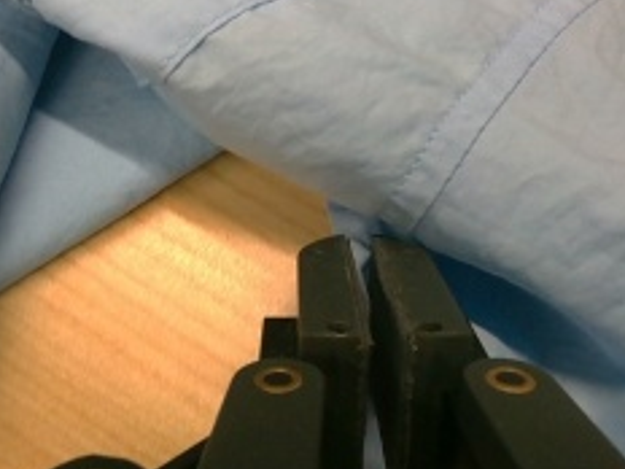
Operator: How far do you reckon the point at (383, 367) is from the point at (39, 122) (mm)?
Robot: 99 millimetres
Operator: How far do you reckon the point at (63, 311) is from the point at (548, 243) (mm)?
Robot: 91 millimetres
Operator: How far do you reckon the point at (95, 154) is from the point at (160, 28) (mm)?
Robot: 47 millimetres
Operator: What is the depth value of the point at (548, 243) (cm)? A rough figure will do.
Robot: 10 centimetres
